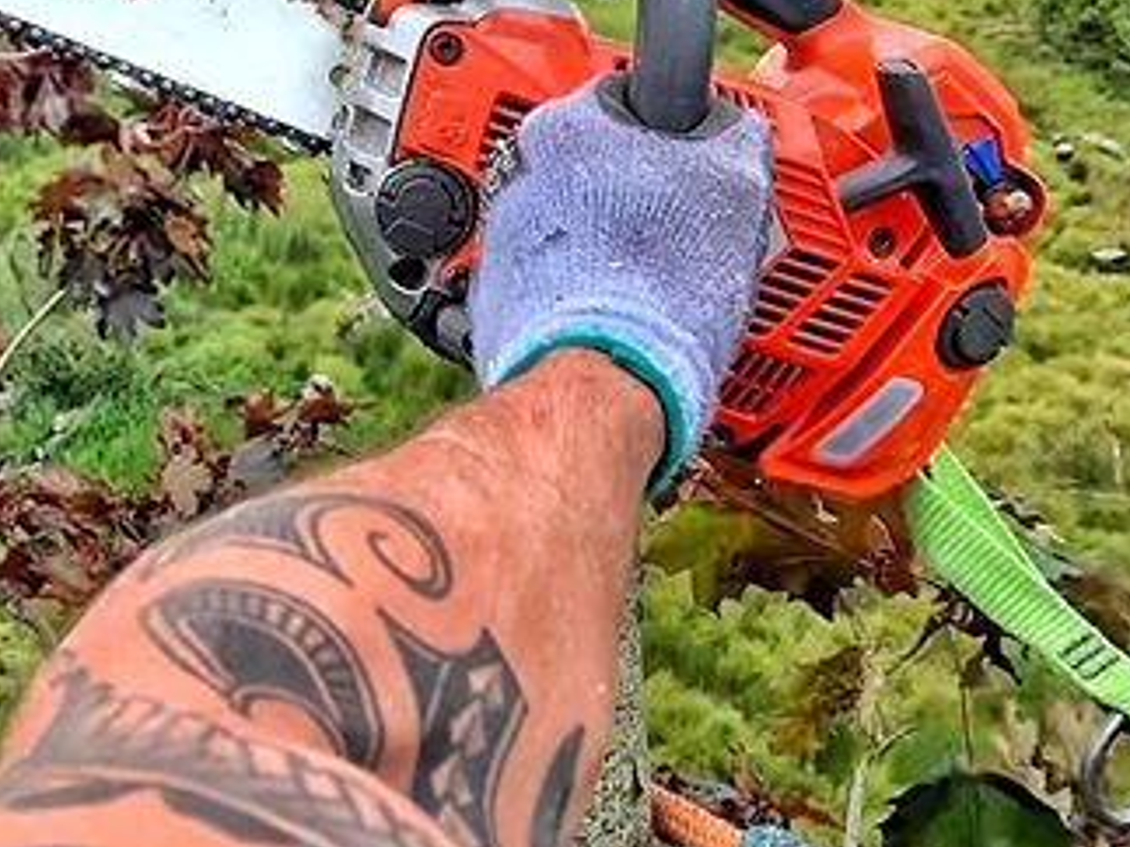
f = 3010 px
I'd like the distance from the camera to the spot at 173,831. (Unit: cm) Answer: 68.0 cm
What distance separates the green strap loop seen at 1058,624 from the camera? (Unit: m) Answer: 1.080 m
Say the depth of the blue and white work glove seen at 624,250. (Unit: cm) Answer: 92.6 cm
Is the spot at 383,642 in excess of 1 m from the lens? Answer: No
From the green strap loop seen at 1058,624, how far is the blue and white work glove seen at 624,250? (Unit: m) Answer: 0.268 m
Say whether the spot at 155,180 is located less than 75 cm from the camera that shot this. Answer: No
